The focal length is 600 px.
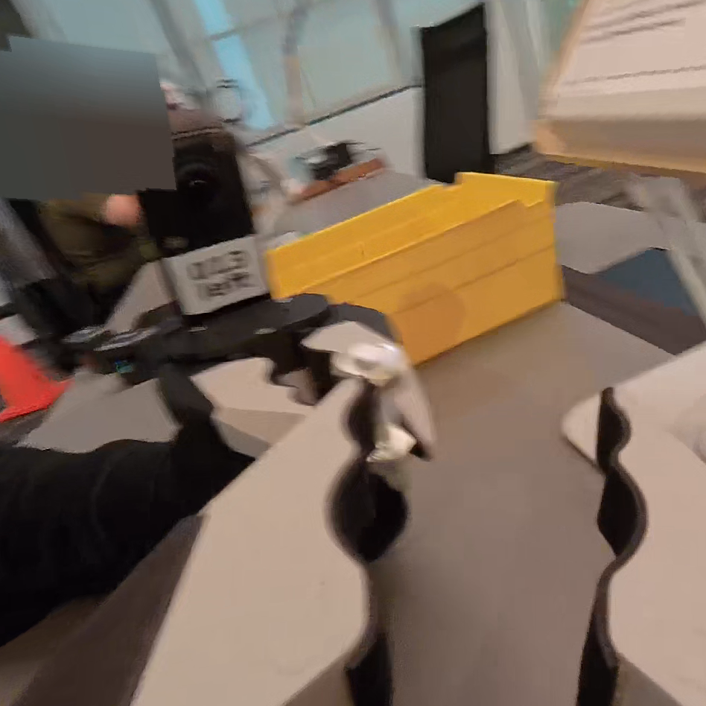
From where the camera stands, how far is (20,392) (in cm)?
379.3

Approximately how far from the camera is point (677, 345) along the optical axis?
39.7 cm

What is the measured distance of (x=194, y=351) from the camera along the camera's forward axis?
267mm

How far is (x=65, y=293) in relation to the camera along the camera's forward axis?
2.167 metres

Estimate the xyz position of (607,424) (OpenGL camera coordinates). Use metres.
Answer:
(0.050, -0.014, -0.108)

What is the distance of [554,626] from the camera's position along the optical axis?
23.4 centimetres

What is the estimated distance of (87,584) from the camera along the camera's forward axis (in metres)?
0.409

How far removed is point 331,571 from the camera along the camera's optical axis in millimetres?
81

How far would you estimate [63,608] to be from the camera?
0.427 meters

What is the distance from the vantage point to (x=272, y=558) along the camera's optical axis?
0.280 ft
